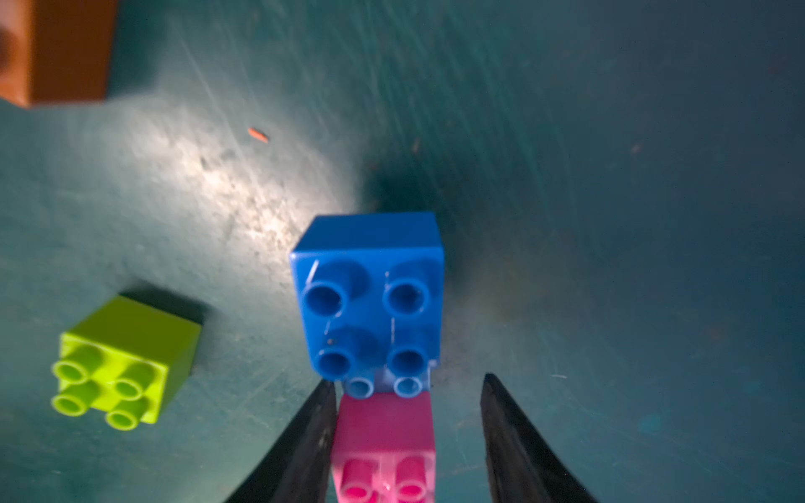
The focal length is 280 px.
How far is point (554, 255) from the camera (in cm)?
10.3
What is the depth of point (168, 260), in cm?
10.1
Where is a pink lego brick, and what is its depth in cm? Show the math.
Location: (384, 442)
Opposite edges: (332, 447), (434, 447)
Span in the image = 434 - 332 = 102 px
True span ~ 2.9 cm
Distance = focal length * true span / span in the image = 280 * 2.9 / 102 = 8.0 cm
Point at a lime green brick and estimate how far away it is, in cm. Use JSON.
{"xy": [121, 371], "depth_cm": 9.6}
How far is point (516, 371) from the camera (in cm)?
12.5
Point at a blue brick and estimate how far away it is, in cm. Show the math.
Location: (367, 263)
Opposite edges: (298, 299), (442, 294)
Span in the image = sqrt((442 - 298)**2 + (299 - 294)**2) = 144 px
True span ~ 3.4 cm
Distance = focal length * true span / span in the image = 280 * 3.4 / 144 = 6.6 cm
